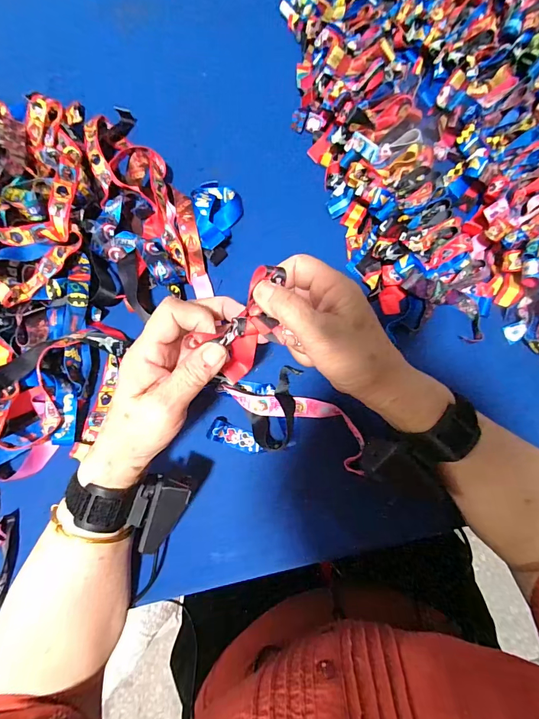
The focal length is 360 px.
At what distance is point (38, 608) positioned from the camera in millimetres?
273

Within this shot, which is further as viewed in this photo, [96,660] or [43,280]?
[43,280]

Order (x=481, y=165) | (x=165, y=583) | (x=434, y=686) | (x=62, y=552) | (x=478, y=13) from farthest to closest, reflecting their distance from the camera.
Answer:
(x=478, y=13) > (x=481, y=165) > (x=165, y=583) > (x=62, y=552) > (x=434, y=686)

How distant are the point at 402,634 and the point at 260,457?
0.583 ft

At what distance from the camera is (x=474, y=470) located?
0.279 metres

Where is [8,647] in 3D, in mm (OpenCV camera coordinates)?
(-197, 217, 268)

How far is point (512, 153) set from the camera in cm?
41.2

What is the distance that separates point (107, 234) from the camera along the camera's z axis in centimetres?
38.2

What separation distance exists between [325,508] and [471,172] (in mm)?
396

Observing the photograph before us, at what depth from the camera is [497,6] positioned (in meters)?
0.460

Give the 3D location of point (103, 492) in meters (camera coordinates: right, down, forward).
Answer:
(-0.125, 0.100, 0.268)

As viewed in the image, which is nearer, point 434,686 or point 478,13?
point 434,686

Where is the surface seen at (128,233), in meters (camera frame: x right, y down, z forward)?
(-0.145, -0.129, 0.365)

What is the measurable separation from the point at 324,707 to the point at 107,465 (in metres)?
0.219

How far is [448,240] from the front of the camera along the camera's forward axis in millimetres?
377

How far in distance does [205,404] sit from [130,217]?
236mm

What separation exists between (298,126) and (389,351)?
13.25 inches

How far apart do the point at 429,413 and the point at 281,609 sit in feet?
1.042

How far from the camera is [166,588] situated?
0.328 meters

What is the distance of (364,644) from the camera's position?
268mm

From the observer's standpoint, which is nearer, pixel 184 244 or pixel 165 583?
pixel 165 583

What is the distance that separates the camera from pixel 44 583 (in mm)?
274

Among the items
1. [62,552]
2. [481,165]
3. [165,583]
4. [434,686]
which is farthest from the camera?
[481,165]
